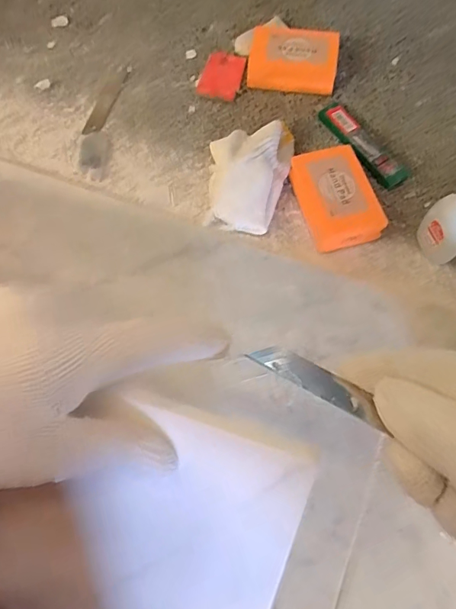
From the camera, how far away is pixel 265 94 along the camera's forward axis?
488 mm

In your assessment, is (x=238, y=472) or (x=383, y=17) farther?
(x=383, y=17)

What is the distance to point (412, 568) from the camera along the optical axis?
31.1 cm

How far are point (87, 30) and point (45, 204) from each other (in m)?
0.249

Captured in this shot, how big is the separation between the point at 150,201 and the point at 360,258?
0.680 feet

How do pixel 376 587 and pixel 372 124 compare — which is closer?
pixel 376 587

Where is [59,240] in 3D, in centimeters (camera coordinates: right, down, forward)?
(-15.9, -6.1, 42.2)

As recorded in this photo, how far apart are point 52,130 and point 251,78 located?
0.725 feet

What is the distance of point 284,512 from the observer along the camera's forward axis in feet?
0.699

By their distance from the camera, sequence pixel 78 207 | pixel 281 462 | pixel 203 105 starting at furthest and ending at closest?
pixel 203 105 > pixel 78 207 > pixel 281 462

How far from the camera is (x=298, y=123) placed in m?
0.477

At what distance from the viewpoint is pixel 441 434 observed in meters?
0.164

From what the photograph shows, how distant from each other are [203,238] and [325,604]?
0.301 m

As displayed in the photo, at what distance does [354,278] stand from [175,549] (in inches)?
10.35

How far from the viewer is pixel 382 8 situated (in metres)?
0.534

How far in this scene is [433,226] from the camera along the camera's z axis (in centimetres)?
38.8

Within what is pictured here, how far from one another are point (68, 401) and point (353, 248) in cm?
30.1

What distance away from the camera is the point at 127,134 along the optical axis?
18.62 inches

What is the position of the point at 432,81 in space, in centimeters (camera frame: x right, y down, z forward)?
(22.4, -24.4, 49.1)

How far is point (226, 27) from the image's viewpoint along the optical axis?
53.0 centimetres

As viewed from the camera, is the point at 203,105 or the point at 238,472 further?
the point at 203,105

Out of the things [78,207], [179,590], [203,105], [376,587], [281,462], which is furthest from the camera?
[203,105]

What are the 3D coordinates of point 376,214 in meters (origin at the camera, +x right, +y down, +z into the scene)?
(0.128, -0.078, 0.389)
